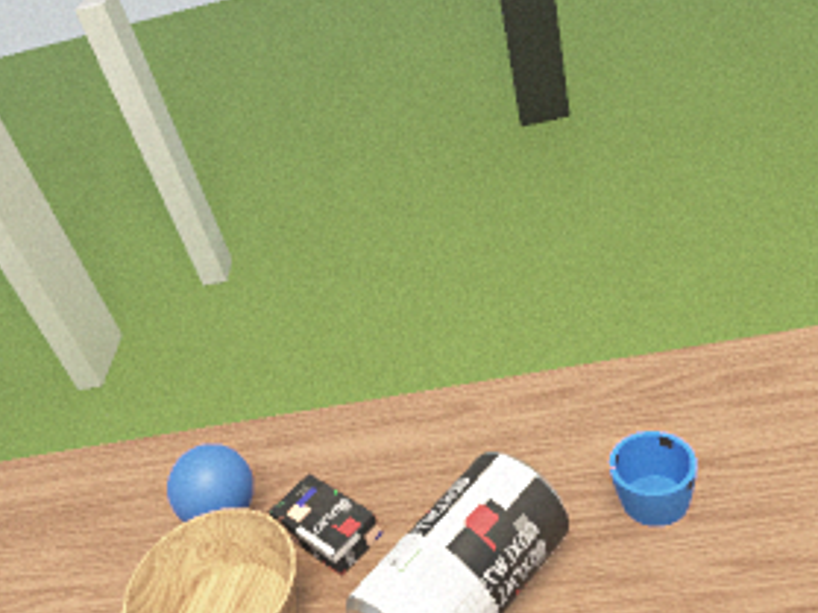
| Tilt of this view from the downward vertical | 53 degrees |
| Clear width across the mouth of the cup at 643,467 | 4.2 cm |
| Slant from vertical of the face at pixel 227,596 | 90 degrees |
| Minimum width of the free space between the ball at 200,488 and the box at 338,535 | 1.8 cm |
